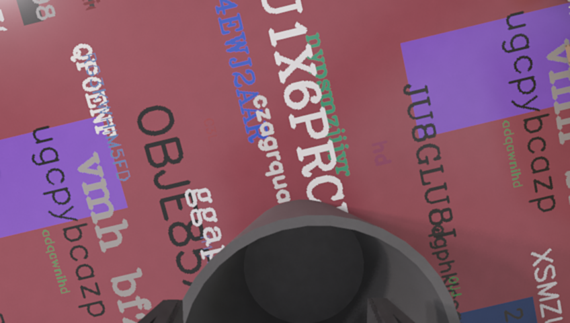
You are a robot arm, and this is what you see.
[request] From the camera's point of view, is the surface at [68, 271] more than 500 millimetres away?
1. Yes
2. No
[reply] 2
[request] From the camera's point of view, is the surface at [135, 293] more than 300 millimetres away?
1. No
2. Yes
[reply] 1
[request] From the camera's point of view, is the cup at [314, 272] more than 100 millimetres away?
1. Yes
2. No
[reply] 1
